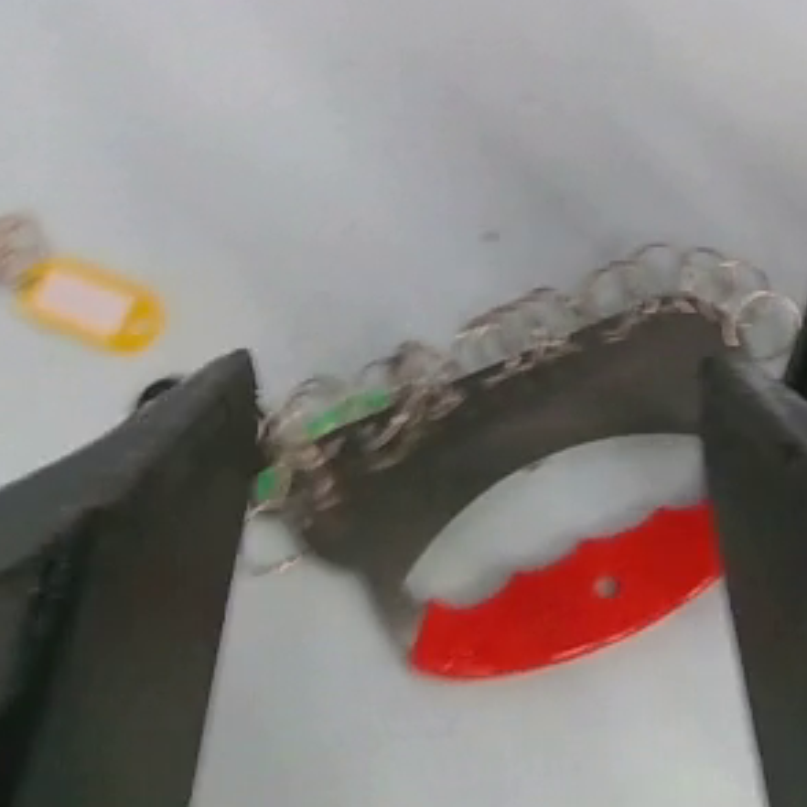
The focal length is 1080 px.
The real width of the yellow-tagged key at (67,295) is roughly 24mm.
Judging by eye, the yellow-tagged key at (67,295) is 344mm from the camera.
Along its longest axis, the yellow-tagged key at (67,295) measures 49mm.
